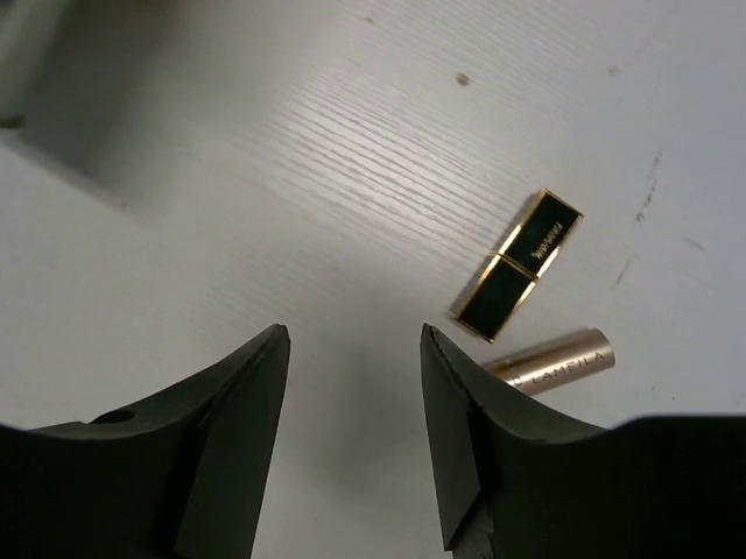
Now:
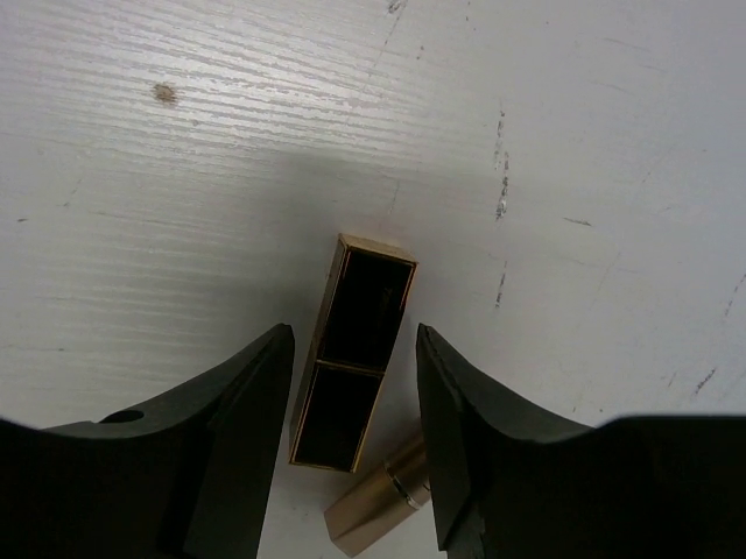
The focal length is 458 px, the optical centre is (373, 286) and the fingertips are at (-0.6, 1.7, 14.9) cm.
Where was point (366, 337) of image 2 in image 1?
[534, 250]
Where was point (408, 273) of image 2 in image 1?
[575, 218]
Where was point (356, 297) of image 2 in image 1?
[538, 221]
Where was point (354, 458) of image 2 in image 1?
[496, 333]
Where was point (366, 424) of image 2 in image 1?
[511, 312]
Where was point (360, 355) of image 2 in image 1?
[525, 261]
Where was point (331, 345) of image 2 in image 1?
[511, 247]
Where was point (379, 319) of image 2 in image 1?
[546, 241]
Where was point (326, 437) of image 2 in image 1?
[483, 309]
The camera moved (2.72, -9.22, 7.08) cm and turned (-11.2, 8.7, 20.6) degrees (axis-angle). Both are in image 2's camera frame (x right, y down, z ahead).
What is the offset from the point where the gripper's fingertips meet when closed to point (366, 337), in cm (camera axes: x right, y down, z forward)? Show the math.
In image 1: (534, 250)
Lens distortion: small
Without the rotation = (534, 250) rotated by (11.2, -8.7, -20.6) degrees = (427, 119)
Shift in y = 119 − 337 = -218 px
Pixels from centre = 119 − 286 = -167 px
Depth = (focal length × move down − pixels from centre × move ahead) ÷ shift = (458 × (-9.22) − (-167) × 7.08) ÷ (-218) = (-4222.76 − (-1182.36)) ÷ (-218) = -3040.4 ÷ (-218) = 13.9 cm
Right of the camera = (x − centre x) × depth ÷ focal length = (366 − 373) × 13.9 ÷ 458 = -0.2 cm
Down from the camera = (y − centre y) × depth ÷ focal length = (337 − 286) × 13.9 ÷ 458 = 1.5 cm
Offset = (right, down, depth) − fingertips = (-0.2, 1.5, 13.9) − (-0.6, 1.7, 14.9) = (0.4, -0.2, -1.0) cm
Between the fingers? yes
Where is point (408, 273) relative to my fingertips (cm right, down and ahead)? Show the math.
In image 1: (575, 218)
Lens distortion: small
Without the rotation = (575, 218) rotated by (11.2, -8.7, -20.6) degrees = (455, 73)
Shift in y = 73 − 273 = -200 px
Pixels from centre = 73 − 286 = -213 px
Depth = (focal length × move down − pixels from centre × move ahead) ÷ shift = (458 × (-9.22) − (-213) × 7.08) ÷ (-200) = (-4222.76 − (-1508.04)) ÷ (-200) = -2714.72 ÷ (-200) = 13.6 cm
Right of the camera = (x − centre x) × depth ÷ focal length = (408 − 373) × 13.6 ÷ 458 = 1.0 cm
Down from the camera = (y − centre y) × depth ÷ focal length = (273 − 286) × 13.6 ÷ 458 = -0.4 cm
Offset = (right, down, depth) − fingertips = (1.0, -0.4, 13.6) − (-0.6, 1.7, 14.9) = (1.6, -2.1, -1.3) cm
Between the fingers? no
